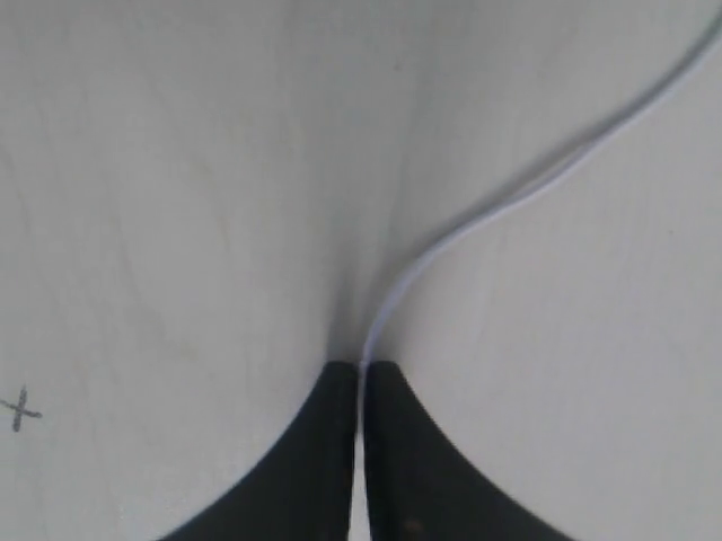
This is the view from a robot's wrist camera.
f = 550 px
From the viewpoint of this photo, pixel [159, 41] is 0.103 m away.
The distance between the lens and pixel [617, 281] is 0.123 m.
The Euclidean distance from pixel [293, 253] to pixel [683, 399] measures 0.097 m.
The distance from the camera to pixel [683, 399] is 0.132 m.
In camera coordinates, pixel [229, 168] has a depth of 0.109 m.
